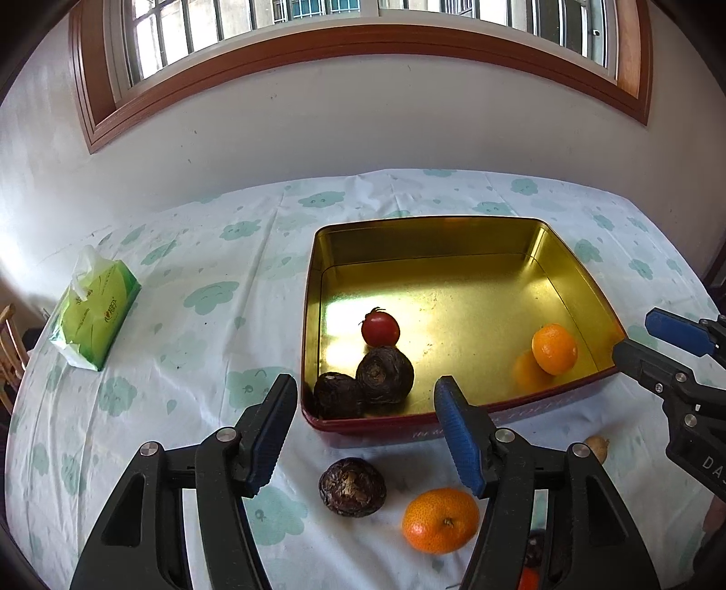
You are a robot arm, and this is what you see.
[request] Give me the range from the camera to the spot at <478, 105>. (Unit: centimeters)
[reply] Somewhere near 43.0 cm.
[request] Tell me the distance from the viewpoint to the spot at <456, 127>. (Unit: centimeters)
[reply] 47.0 cm or so.
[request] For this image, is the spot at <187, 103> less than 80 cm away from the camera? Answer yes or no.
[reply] yes
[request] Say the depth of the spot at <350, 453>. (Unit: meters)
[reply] Depth: 0.163 m.
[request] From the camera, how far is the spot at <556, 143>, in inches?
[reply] 18.3 in from the camera.
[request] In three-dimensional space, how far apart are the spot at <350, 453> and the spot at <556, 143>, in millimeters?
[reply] Best guess: 741 mm.
